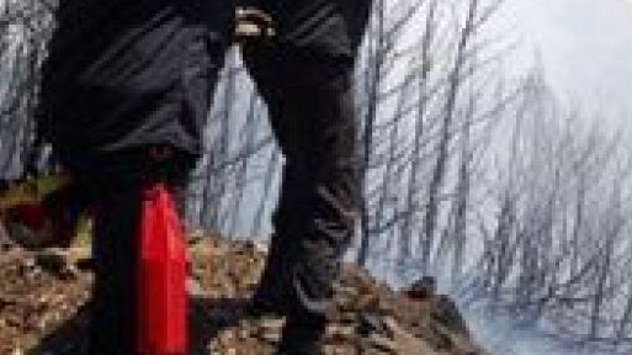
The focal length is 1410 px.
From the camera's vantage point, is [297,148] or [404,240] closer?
[297,148]

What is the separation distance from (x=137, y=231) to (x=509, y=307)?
19419mm

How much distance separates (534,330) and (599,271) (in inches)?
1163

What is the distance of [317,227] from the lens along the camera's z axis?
5220 millimetres

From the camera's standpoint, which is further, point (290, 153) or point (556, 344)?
point (556, 344)

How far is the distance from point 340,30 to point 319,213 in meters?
0.69

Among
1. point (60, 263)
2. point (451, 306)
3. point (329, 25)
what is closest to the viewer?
point (329, 25)

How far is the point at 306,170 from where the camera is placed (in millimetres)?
5270

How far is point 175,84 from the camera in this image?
4171 mm

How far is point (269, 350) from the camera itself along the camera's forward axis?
5794 mm

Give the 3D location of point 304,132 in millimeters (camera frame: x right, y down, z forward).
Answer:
(-42, -168, 5255)

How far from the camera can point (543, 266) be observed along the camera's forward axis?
44.6 meters

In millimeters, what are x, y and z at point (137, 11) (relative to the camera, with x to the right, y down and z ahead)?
(-535, -497, 4182)

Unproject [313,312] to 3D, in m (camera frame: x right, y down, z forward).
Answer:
(-0.01, 0.49, 5.15)

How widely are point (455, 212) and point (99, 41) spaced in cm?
3952

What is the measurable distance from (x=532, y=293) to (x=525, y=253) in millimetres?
1586

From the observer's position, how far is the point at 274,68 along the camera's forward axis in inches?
207

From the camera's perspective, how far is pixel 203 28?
429cm

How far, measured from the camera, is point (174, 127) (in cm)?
415

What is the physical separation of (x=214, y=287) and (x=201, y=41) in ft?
7.68

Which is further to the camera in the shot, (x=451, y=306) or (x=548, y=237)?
(x=548, y=237)

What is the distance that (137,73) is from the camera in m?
4.12

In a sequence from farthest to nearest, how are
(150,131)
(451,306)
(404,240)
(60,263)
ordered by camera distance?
1. (404,240)
2. (451,306)
3. (60,263)
4. (150,131)
